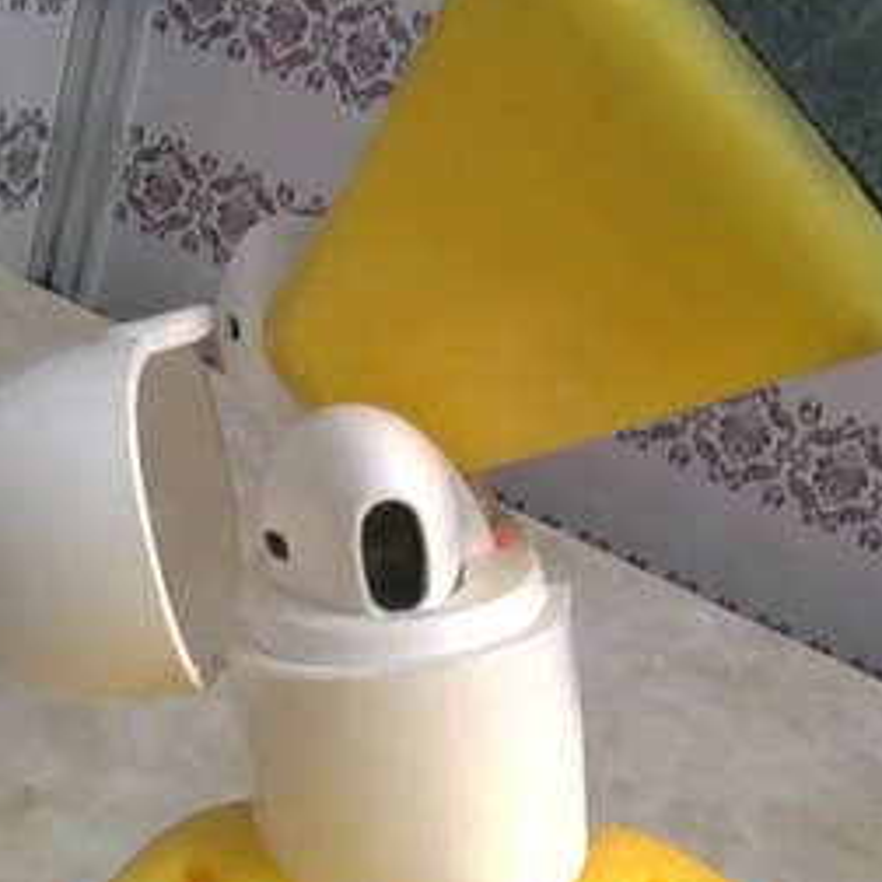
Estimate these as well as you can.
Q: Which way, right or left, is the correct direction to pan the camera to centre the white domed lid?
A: Left.
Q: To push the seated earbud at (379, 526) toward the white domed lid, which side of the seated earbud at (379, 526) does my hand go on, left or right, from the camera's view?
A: Right.
